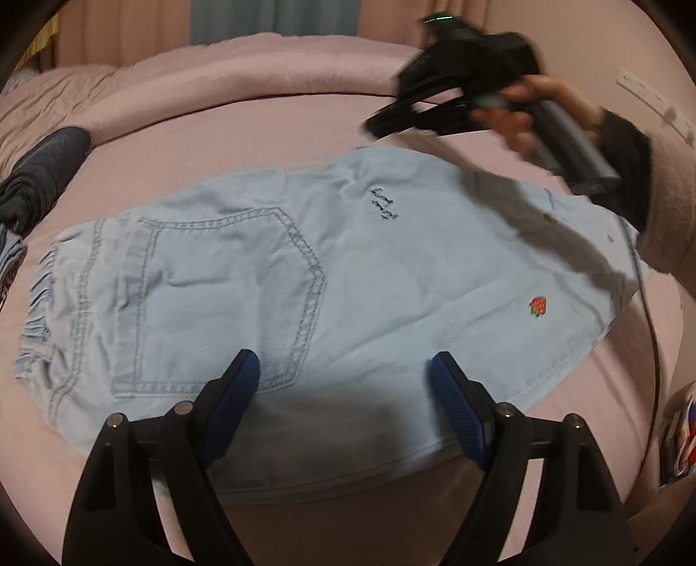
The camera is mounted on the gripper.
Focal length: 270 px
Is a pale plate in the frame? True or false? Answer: False.
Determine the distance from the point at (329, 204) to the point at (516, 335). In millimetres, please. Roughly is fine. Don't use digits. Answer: One hundred thirty-nine millimetres.
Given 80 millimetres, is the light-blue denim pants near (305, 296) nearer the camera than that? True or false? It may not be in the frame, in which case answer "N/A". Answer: False.
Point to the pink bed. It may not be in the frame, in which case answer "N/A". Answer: (270, 144)
